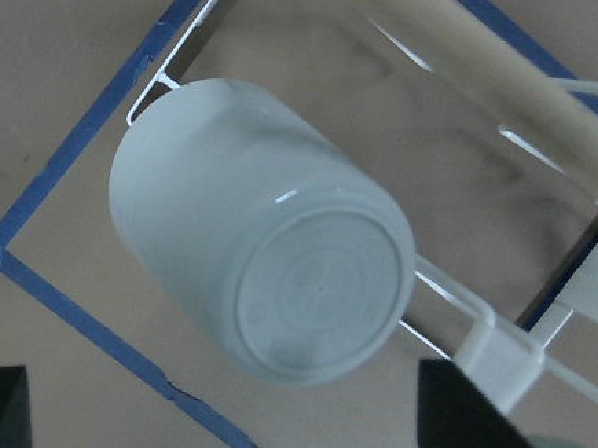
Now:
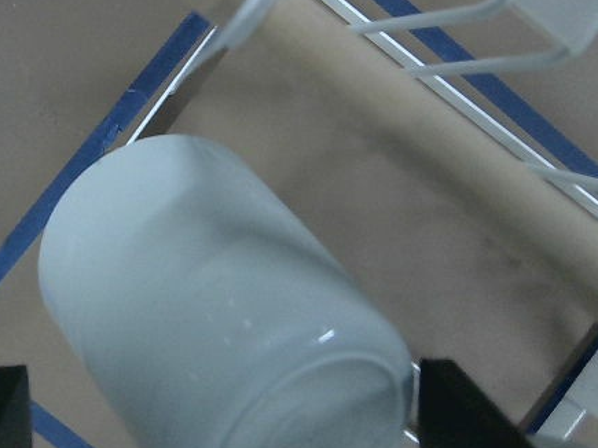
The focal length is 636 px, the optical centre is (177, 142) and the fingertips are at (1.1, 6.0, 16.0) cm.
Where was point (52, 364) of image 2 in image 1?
[94, 271]
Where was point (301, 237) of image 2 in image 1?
[321, 139]
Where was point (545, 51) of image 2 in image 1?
out of view
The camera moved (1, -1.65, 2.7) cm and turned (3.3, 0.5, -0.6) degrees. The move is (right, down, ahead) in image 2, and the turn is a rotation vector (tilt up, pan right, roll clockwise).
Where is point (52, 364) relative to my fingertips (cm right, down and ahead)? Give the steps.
In image 1: (94, 271)
Lens distortion: small
Without the rotation = (94, 271) rotated by (-3.3, -0.5, 0.6) degrees = (86, 309)
Parallax in y = 309 - 364 = -55 px
Pixels from centre = 309 - 142 = 167 px
Depth = (focal length * move down - pixels from centre * move ahead) / parallax = (636 * (-1.65) - 167 * 2.7) / (-55) = (-1049.4 - 450.9) / (-55) = -1500.3 / (-55) = 27.3 cm
Right of the camera = (x - centre x) * depth / focal length = (52 - 177) * 27.3 / 636 = -5.4 cm
Down from the camera = (y - centre y) * depth / focal length = (364 - 142) * 27.3 / 636 = 9.5 cm
Offset = (right, down, depth) - fingertips = (-5.4, 9.5, 27.3) - (1.1, 6.0, 16.0) = (-6.5, 3.5, 11.3) cm
Would closing now pinch that exact spot? no
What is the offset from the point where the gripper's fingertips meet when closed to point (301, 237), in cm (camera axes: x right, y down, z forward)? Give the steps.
In image 1: (321, 139)
Lens distortion: small
Without the rotation = (321, 139) rotated by (-3.3, -0.5, 0.6) degrees = (315, 177)
Parallax in y = 177 - 237 = -60 px
Pixels from centre = 177 - 142 = 35 px
Depth = (focal length * move down - pixels from centre * move ahead) / parallax = (636 * (-1.65) - 35 * 2.7) / (-60) = (-1049.4 - 94.5) / (-60) = -1143.9 / (-60) = 19.1 cm
Right of the camera = (x - centre x) * depth / focal length = (301 - 177) * 19.1 / 636 = 3.7 cm
Down from the camera = (y - centre y) * depth / focal length = (237 - 142) * 19.1 / 636 = 2.9 cm
Offset = (right, down, depth) - fingertips = (3.7, 2.9, 19.1) - (1.1, 6.0, 16.0) = (2.6, -3.1, 3.1) cm
Would closing now pinch that exact spot? no
